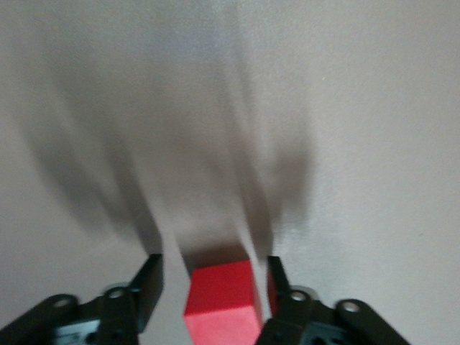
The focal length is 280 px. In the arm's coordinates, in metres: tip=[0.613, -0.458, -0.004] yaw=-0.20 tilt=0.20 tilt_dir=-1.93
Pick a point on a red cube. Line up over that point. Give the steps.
Red cube: at (223, 299)
Spot straight below the gripper: (214, 280)
Gap right in the picture ~ 0.008 m
Gap up in the picture ~ 0.014 m, after correcting for the viewing angle (in raw pixels, the point is below the landing spot)
Picture right, in the arm's axes = (cos(yaw), sin(yaw)) = (cos(-0.20), sin(-0.20)) = (0.980, -0.199)
Picture up, in the arm's axes = (-sin(yaw), cos(yaw)) = (0.199, 0.980)
Move = gap right * picture right + gap up * picture up = 0.008 * (0.980, -0.199) + 0.014 * (0.199, 0.980) = (0.011, 0.012) m
Target = tip + move = (0.613, -0.458) + (0.011, 0.012) = (0.624, -0.446) m
Length of the move = sqrt(0.011**2 + 0.012**2) = 0.016 m
Lined up before the move (within 0.02 m)? 0.016 < 0.02, so yes
